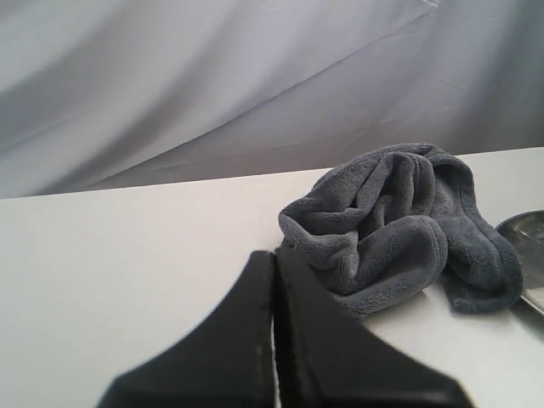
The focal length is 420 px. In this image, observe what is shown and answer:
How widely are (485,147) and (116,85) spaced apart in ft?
3.656

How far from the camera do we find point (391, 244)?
17.76 inches

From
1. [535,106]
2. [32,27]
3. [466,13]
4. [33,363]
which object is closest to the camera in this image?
[33,363]

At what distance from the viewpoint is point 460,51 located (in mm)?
1182

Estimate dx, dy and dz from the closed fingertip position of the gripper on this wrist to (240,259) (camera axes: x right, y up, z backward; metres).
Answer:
(-0.040, -0.064, -0.419)

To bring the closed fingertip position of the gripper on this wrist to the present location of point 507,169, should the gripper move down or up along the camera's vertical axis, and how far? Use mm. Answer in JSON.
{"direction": "up", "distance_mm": 58}

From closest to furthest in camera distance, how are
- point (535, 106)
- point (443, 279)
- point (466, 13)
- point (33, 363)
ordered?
point (33, 363), point (443, 279), point (466, 13), point (535, 106)

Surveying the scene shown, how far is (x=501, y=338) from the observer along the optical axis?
1.339 feet

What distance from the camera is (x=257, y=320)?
0.078 meters

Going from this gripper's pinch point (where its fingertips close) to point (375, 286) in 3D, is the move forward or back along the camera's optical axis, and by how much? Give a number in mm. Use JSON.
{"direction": "forward", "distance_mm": 318}

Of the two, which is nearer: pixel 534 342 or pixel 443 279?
pixel 534 342

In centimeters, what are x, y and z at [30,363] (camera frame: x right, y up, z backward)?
(-23.6, -17.5, -41.4)

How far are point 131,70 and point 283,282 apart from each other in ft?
3.662

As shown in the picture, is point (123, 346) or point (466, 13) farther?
point (466, 13)

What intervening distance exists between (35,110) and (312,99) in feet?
2.457

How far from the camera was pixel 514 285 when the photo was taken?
0.427 m

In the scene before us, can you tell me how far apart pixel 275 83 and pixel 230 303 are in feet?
3.688

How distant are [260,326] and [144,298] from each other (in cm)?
44.6

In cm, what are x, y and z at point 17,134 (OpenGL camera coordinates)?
(-68.4, 13.6, -114.3)

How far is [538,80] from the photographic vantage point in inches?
49.11

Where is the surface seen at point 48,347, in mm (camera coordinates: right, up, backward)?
(-227, -166, -431)

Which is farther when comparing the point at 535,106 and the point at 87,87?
the point at 535,106

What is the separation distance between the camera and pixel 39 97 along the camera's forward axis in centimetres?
110.4

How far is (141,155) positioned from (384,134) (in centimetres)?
73.2

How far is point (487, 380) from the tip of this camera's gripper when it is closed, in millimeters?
342

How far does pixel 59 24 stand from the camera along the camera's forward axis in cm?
102.8

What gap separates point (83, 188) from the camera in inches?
49.12
